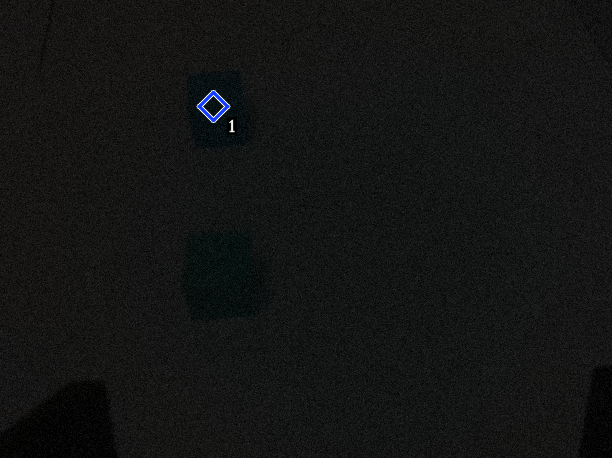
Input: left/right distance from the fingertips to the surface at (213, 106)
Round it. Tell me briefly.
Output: 7 cm left or so.
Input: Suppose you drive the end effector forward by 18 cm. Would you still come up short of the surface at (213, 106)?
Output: Yes
